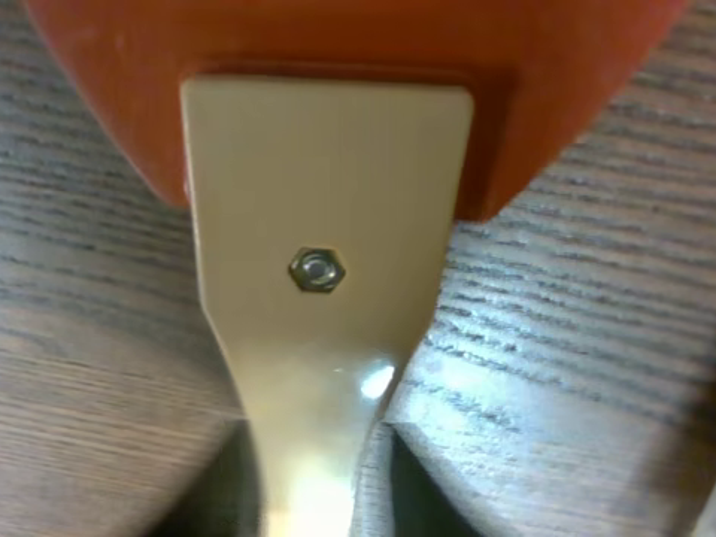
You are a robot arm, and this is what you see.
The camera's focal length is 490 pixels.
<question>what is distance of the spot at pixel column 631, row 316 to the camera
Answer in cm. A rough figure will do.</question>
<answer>9 cm from the camera.</answer>
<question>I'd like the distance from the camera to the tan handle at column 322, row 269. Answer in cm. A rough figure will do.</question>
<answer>It's roughly 6 cm from the lens.</answer>
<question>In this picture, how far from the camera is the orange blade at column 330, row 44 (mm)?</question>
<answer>Looks like 49 mm.</answer>
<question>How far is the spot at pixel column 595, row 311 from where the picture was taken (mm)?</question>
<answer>That's 89 mm.</answer>
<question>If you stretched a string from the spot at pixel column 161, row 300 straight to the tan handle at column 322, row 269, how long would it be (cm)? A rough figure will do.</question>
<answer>4 cm or so.</answer>
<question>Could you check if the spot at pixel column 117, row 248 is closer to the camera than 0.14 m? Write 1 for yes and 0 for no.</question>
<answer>1</answer>
